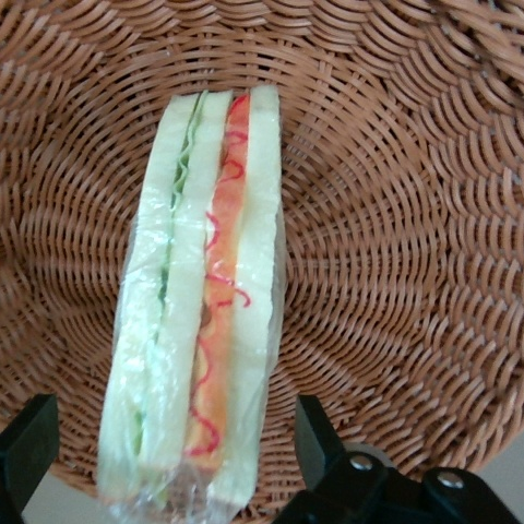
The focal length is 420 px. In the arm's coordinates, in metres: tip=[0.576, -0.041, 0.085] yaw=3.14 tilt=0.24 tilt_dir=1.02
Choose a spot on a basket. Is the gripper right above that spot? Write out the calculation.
Basket: pixel (420, 111)
Going straight down, the gripper lands at: (180, 403)
Error right in the image ≈ 0.095 m
Error up in the image ≈ 0.104 m
Image right, in the arm's axes = (cos(yaw), sin(yaw)) = (cos(3.14), sin(3.14)) = (-1.000, 0.002)
Image up, in the arm's axes = (-sin(yaw), cos(yaw)) = (-0.002, -1.000)
Move = error right * image right + error up * image up = 0.095 * (-1.000, 0.002) + 0.104 * (-0.002, -1.000) = (-0.095, -0.104) m
Goal = tip + move = (0.576, -0.041) + (-0.095, -0.104) = (0.481, -0.145) m
Distance to move = sqrt((-0.095)^2 + (-0.104)^2) = 0.141 m
Lined up (within 0.02 m)? 0.141 >= 0.02, so no
